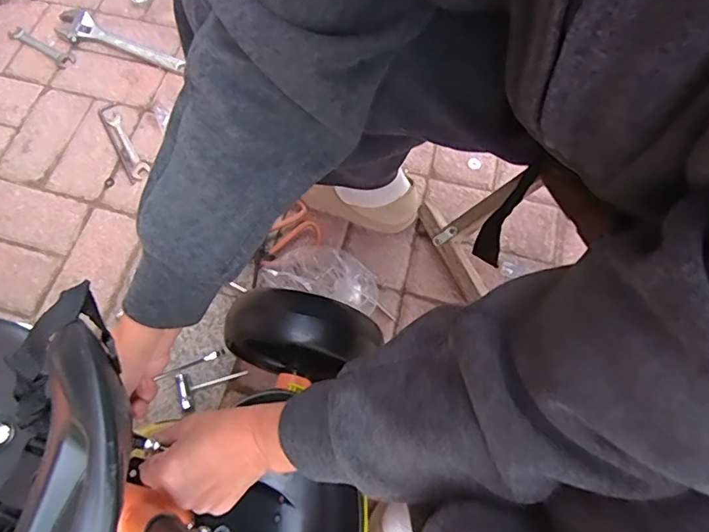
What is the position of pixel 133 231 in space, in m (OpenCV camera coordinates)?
(-0.345, -0.053, 0.746)

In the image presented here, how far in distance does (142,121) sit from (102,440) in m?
0.740

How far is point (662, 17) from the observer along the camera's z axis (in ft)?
0.554

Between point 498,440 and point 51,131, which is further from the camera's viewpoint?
point 51,131

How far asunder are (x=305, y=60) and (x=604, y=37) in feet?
0.510

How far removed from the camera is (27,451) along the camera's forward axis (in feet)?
1.083

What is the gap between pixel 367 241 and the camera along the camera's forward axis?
0.779 metres

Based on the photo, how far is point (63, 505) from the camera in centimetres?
21.3

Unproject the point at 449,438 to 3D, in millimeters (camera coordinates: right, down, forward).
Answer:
(50, 93, 291)

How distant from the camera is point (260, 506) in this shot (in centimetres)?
51.1

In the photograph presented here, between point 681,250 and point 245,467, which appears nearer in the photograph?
point 681,250

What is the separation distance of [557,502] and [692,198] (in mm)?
160

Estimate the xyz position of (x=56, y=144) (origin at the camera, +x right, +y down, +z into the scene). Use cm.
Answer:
(-50.3, -20.5, 78.7)

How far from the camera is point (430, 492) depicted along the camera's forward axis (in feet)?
1.082

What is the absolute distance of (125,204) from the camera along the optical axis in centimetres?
75.9

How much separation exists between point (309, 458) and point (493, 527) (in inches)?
5.26

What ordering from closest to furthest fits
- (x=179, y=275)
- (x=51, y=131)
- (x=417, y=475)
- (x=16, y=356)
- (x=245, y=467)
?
1. (x=16, y=356)
2. (x=417, y=475)
3. (x=179, y=275)
4. (x=245, y=467)
5. (x=51, y=131)

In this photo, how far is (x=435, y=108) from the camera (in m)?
0.419

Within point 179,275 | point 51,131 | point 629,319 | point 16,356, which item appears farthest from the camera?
point 51,131

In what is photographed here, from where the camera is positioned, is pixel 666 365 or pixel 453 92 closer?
pixel 666 365

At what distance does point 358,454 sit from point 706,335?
215 mm

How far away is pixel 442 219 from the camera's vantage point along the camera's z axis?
76.5 cm

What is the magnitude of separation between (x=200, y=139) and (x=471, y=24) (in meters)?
0.216
